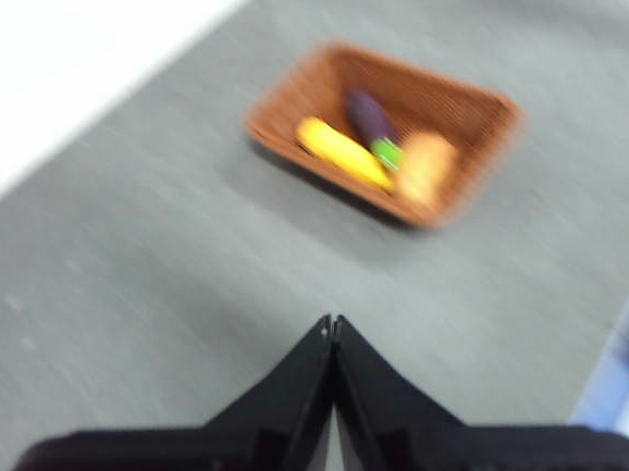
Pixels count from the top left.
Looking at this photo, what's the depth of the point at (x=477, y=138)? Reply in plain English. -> Estimated at 58.9 cm.
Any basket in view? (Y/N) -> Y
